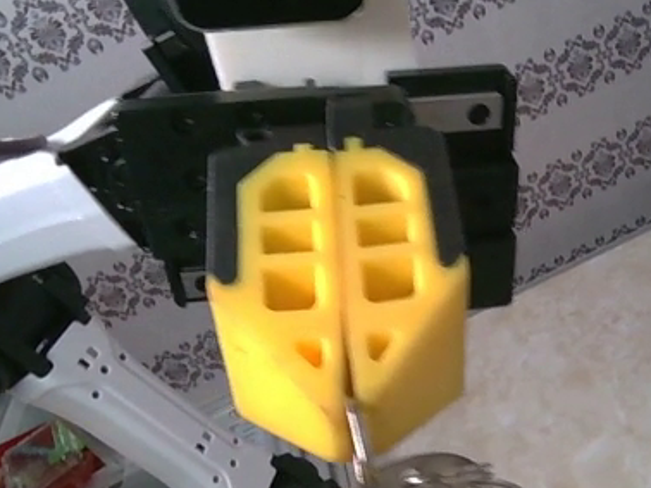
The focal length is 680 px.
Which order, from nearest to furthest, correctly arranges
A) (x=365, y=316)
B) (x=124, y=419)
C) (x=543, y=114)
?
(x=365, y=316)
(x=124, y=419)
(x=543, y=114)

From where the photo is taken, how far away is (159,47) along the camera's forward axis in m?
0.255

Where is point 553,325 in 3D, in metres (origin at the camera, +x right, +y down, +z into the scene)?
(0.258, 0.091, 0.741)

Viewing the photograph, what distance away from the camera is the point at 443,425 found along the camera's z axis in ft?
2.299

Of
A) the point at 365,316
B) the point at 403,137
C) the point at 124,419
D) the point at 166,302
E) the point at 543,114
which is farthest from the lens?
the point at 166,302

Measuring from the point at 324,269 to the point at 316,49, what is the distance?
7.2 cm

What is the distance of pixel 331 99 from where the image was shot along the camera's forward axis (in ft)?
0.552

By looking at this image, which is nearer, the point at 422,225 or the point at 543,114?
the point at 422,225

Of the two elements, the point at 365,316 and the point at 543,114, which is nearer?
the point at 365,316

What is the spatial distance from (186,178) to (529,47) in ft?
2.121

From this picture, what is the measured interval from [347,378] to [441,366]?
0.071 feet

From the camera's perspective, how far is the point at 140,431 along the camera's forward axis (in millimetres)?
493

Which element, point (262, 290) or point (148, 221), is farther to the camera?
point (148, 221)

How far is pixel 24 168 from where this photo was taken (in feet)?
1.221

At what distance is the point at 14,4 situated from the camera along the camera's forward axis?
0.659 m

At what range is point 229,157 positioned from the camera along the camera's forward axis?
0.155 meters

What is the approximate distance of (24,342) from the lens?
453 millimetres

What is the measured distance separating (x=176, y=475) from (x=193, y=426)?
0.121 feet

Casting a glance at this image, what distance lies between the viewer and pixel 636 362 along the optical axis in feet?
2.126

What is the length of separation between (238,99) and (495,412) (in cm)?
58.5

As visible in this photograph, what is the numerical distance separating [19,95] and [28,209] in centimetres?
37.4

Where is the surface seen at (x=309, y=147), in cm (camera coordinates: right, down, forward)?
(-0.3, -2.1, 15.5)

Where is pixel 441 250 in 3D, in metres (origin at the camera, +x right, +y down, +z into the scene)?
(0.023, 0.001, 0.134)
